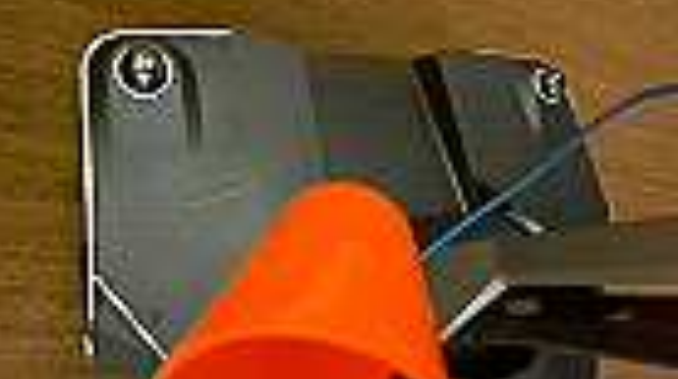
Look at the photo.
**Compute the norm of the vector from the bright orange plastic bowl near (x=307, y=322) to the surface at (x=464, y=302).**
25.4 cm

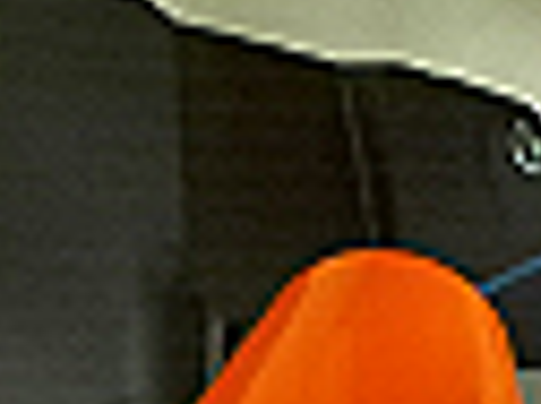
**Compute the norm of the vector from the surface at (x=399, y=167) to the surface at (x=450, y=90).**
11.5 cm

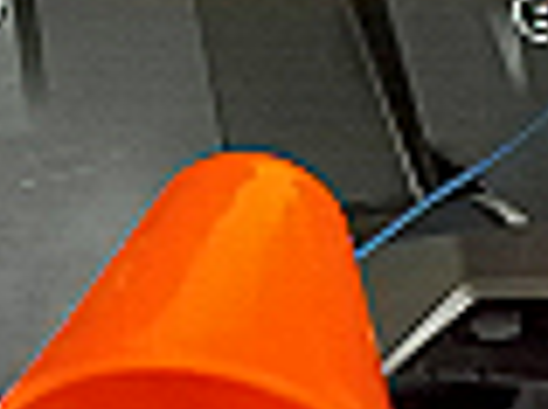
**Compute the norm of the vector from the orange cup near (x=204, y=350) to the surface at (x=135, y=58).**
41.2 cm

